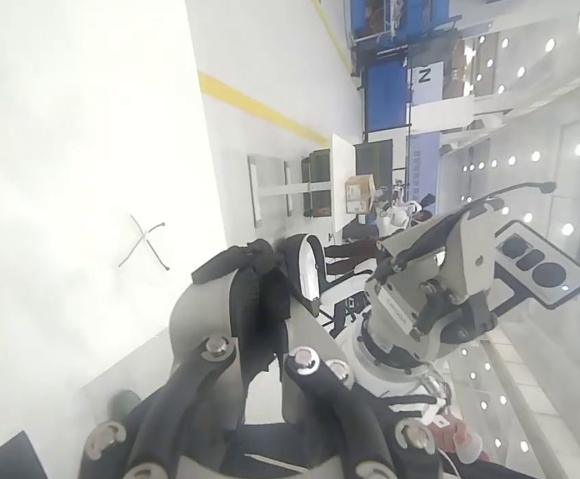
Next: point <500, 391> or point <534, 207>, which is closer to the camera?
Out of point <500, 391> and point <534, 207>, closest to the camera is point <500, 391>.
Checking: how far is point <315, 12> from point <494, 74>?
The distance from point <315, 12> to point <494, 74> is 4.00 m.
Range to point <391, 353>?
From where the picture was taken, point <391, 353> is about 0.24 m away.
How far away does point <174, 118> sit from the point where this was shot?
From where the picture was taken, point <174, 118> is about 0.51 m away.
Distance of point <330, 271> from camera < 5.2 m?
Yes
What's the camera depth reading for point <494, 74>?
The camera is separated from point <494, 74> by 6.06 m.
